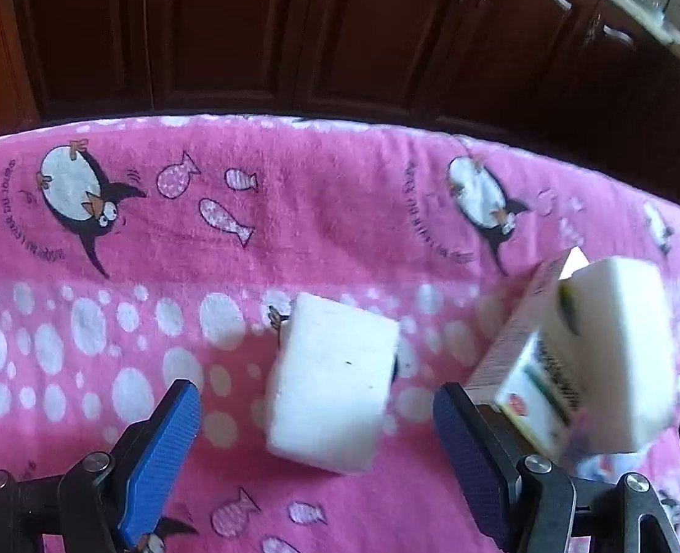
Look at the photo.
**What distance is the spot at pixel (315, 180) from the camera at?**
Maybe 0.161 m.

**What distance separates the spot at pixel (315, 180) from the spot at pixel (396, 416)?**
Somewhere around 0.107 m.

**Give the depth of the spot at pixel (331, 387) relative to the camera.**
About 0.124 m.

**How much farther away does the spot at pixel (589, 374) sit than the spot at pixel (312, 542)?**
Close to 0.023 m.

**depth of the spot at pixel (551, 414)**
Estimated at 0.136 m.

**In three-dimensional space, how far apart are the spot at pixel (551, 414) and the spot at pixel (312, 542)?**
The distance is about 0.110 m.

**What's the depth of the spot at pixel (396, 416) in this frame?**
The spot at pixel (396, 416) sits about 0.153 m away.

